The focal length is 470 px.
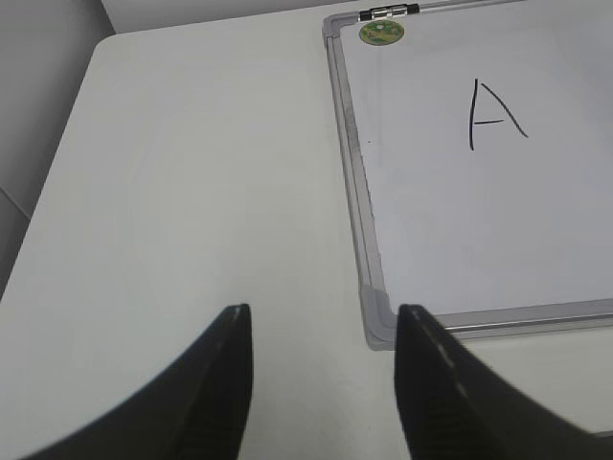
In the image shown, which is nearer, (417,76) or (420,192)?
(420,192)

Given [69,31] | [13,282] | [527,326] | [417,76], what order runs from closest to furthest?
1. [527,326]
2. [13,282]
3. [417,76]
4. [69,31]

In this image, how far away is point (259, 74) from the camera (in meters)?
0.576

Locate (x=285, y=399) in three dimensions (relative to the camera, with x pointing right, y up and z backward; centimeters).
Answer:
(-1.5, -13.1, -33.6)

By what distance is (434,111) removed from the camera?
1.613 ft

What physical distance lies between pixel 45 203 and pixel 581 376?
0.490 m

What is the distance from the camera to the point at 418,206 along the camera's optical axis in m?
0.420

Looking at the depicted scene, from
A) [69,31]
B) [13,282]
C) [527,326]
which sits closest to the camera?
[527,326]

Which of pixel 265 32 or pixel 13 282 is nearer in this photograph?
pixel 13 282

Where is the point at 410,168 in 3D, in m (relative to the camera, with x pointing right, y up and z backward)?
(0.099, 0.044, -0.448)

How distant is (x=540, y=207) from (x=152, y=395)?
398mm

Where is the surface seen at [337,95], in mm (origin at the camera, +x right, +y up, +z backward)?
(35, 133, -527)

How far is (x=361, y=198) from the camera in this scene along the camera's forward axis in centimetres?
43.3

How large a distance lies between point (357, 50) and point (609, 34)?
285mm

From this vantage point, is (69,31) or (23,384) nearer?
(23,384)

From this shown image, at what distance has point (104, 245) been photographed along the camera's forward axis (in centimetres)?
43.7

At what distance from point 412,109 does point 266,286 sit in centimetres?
24.6

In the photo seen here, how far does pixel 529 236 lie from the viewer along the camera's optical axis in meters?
0.388

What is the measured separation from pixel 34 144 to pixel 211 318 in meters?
0.347

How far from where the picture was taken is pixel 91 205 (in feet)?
1.540

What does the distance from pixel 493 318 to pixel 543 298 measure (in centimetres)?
4.2

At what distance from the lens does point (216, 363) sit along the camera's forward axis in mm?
88

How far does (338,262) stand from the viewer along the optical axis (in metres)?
0.400
